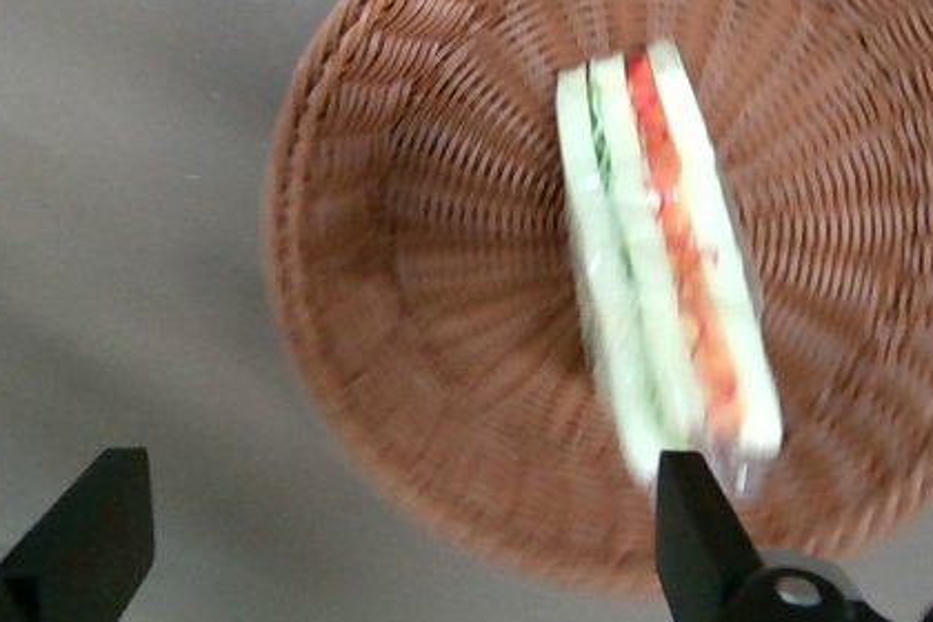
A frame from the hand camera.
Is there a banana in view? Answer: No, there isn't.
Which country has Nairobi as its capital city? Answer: Kenya
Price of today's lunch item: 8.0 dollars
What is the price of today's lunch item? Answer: 8.0 dollars
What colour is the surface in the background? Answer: Grey
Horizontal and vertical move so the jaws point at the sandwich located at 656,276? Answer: 7.1 centimetres right, then 0.5 centimetres up
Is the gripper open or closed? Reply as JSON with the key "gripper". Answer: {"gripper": "open"}
